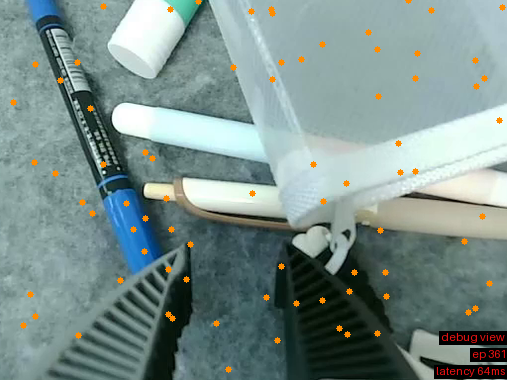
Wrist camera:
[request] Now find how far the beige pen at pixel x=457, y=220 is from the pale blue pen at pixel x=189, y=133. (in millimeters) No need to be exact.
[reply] 92
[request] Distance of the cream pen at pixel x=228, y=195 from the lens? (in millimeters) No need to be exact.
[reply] 150
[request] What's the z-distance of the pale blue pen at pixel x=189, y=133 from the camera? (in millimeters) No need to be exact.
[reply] 157
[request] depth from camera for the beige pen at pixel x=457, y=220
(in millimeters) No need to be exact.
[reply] 143
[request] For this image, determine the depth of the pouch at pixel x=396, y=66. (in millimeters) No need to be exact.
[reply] 156
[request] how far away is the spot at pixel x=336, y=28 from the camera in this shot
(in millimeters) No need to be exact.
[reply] 160
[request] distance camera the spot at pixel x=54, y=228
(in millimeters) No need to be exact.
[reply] 163
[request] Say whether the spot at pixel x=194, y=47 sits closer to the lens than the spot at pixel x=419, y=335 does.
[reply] no
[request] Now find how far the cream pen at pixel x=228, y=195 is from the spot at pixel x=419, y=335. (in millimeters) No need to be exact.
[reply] 76
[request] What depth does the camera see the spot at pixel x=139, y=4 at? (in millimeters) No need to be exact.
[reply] 166
